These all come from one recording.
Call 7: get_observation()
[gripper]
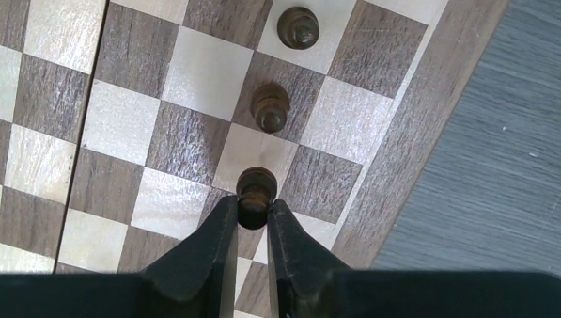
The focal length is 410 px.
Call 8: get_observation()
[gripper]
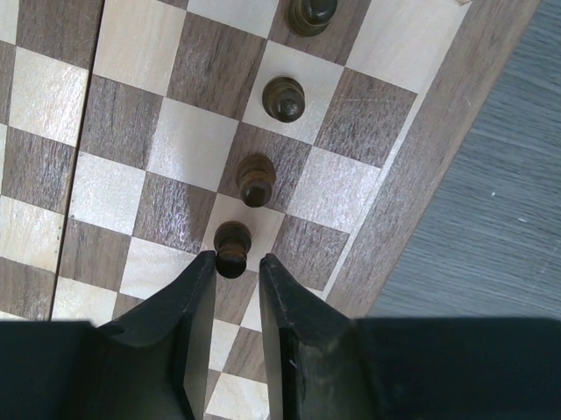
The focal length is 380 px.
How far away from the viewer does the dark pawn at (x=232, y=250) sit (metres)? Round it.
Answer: About 0.14 m.
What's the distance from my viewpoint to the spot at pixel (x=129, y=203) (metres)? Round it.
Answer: About 0.15 m.
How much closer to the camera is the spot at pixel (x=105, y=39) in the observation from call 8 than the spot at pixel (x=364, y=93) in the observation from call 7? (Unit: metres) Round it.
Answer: 0.04 m.
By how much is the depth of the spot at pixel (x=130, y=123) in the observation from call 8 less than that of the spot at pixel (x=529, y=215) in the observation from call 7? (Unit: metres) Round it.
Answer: 0.08 m.
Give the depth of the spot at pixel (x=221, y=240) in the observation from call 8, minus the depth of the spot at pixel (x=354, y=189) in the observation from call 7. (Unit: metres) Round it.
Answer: -0.03 m.
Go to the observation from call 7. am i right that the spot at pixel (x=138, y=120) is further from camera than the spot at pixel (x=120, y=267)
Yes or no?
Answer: No.
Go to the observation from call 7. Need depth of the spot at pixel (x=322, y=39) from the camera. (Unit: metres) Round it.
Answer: About 0.16 m.
